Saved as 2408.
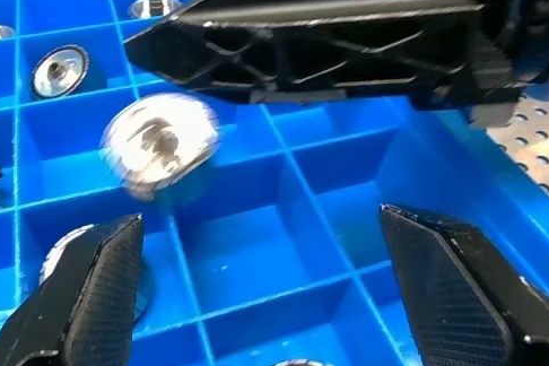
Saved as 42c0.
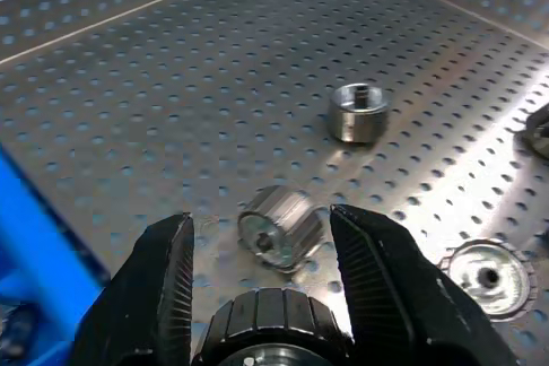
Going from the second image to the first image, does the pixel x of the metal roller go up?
No
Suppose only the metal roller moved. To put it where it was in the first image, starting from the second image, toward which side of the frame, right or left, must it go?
Left
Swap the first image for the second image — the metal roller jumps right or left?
Right
